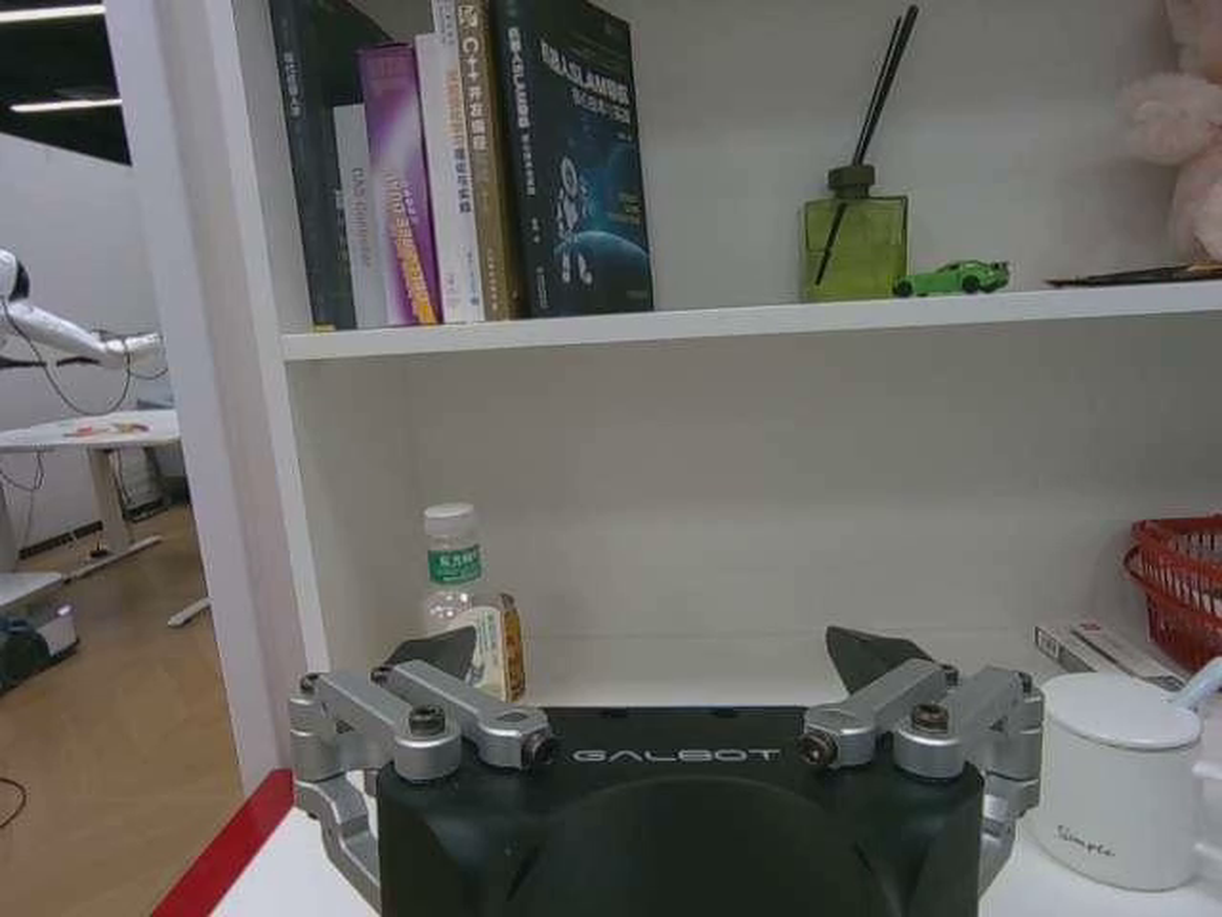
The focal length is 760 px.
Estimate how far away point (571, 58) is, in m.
0.563
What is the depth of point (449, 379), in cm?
73.0
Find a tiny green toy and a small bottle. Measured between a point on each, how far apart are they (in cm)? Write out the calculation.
Tiny green toy: pixel (953, 277), depth ≈ 50.4 cm
Small bottle: pixel (455, 595), depth ≈ 55.8 cm
Difference across the image ≈ 41.0 cm
Depth difference = 55.8 − 50.4 = 5.4 cm
Total distance = √(difference across the image² + depth difference²) = √(41.0² + 5.4²) = 41.4 cm
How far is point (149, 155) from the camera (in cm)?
69.8
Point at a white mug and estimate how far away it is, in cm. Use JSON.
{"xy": [1127, 774], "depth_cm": 40.6}
